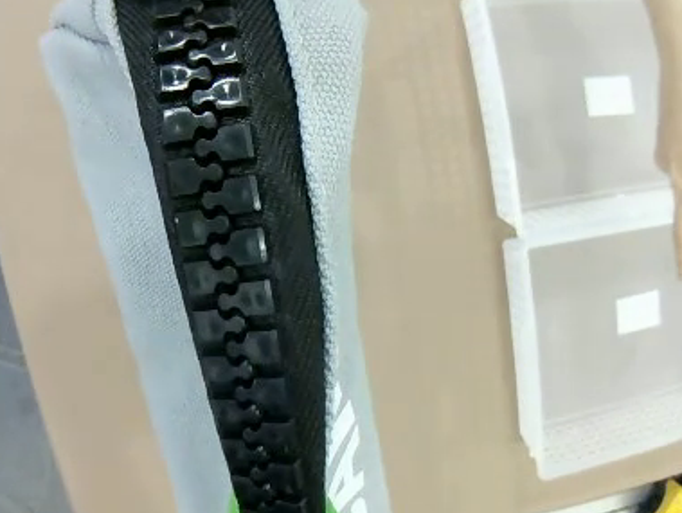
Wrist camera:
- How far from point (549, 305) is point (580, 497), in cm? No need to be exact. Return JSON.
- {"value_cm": 21}
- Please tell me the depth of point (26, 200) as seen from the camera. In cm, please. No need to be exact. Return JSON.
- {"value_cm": 51}
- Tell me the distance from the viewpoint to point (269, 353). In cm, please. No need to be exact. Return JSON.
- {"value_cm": 11}
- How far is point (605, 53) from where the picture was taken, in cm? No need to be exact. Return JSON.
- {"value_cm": 60}
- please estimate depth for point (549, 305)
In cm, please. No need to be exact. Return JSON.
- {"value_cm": 62}
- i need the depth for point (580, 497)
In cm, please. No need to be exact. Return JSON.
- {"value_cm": 64}
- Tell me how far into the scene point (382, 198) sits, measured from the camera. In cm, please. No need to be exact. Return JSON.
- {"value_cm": 57}
